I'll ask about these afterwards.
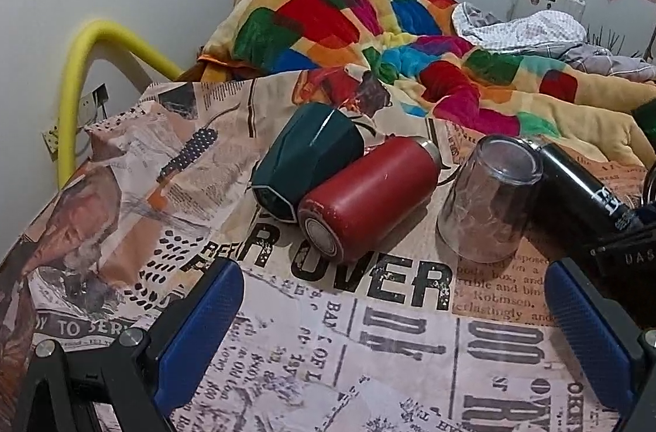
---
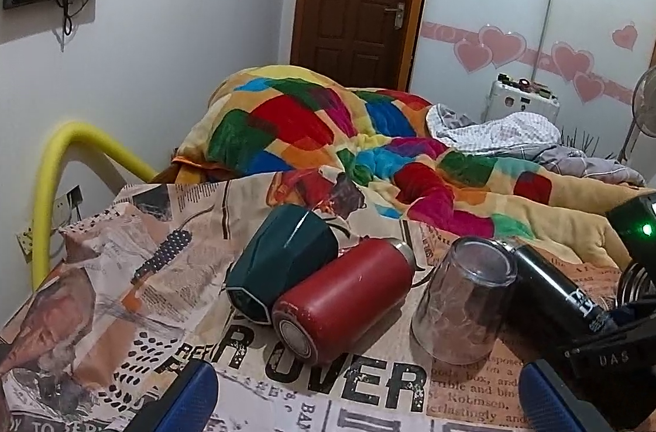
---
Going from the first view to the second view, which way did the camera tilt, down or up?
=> up
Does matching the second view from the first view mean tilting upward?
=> yes
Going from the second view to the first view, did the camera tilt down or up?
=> down
